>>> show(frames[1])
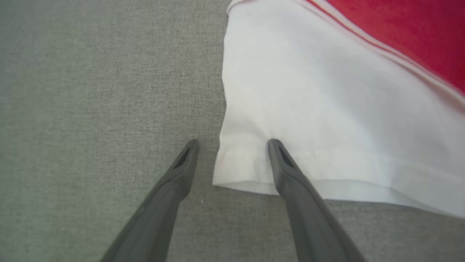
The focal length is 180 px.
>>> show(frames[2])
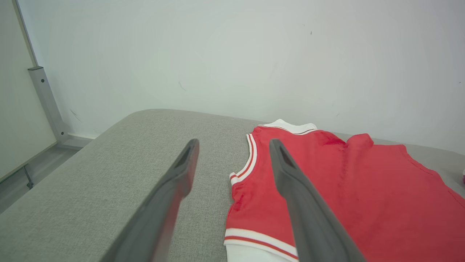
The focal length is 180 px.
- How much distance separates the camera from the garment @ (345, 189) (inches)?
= 10.7
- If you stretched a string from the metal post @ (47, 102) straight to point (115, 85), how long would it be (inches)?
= 10.4
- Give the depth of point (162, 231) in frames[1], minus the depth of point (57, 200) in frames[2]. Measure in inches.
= -6.3
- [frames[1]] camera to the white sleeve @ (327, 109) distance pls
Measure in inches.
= 4.0
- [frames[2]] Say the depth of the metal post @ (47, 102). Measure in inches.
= 24.5
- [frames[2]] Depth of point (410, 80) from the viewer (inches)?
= 22.0
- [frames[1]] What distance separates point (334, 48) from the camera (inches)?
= 4.2
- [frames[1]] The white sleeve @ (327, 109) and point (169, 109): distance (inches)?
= 3.6
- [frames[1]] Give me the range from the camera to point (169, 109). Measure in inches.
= 4.0
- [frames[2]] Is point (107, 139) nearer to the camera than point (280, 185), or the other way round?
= point (280, 185)
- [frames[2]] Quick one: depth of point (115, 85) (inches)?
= 25.1
